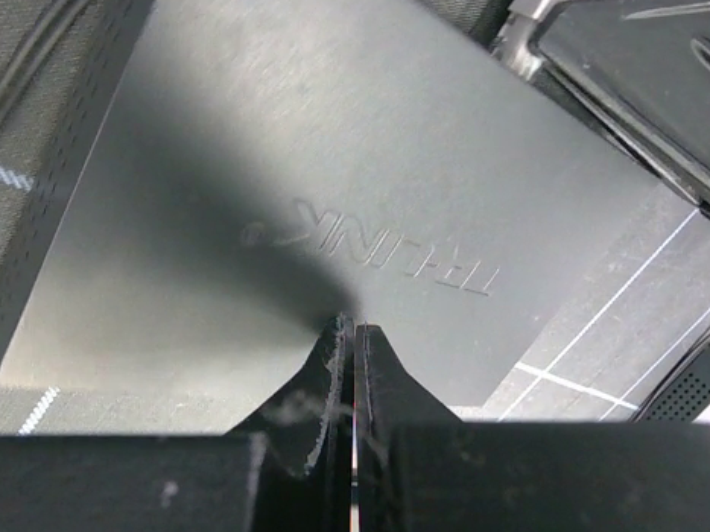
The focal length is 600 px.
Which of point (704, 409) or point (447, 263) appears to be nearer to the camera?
point (447, 263)

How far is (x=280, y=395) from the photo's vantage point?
95mm

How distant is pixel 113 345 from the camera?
0.120m

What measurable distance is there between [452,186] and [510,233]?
0.030 m

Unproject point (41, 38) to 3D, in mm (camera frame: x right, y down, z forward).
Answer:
(-55, -40, 105)

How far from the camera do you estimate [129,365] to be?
0.410 feet

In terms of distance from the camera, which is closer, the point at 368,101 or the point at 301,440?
the point at 301,440

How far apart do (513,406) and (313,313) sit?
0.182 meters

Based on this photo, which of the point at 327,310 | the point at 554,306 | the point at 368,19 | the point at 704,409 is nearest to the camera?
the point at 368,19

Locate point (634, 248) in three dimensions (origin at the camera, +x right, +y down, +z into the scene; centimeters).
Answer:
(12.0, -0.8, 25.3)

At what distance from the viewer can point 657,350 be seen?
0.339 m

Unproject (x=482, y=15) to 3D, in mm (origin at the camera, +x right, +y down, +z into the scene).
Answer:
(31, -62, 145)

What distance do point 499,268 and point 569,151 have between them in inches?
1.45

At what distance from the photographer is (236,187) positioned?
0.111 meters

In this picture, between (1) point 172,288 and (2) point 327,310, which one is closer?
(1) point 172,288

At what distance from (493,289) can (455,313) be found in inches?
0.52

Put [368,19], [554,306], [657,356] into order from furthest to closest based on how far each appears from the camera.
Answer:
[657,356]
[554,306]
[368,19]

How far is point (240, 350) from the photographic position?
0.138m

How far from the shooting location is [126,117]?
0.094 m

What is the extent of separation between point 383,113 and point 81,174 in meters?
0.056

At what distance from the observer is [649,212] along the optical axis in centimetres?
24.0

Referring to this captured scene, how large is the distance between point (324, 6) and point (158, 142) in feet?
0.115

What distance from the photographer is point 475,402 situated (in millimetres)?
209
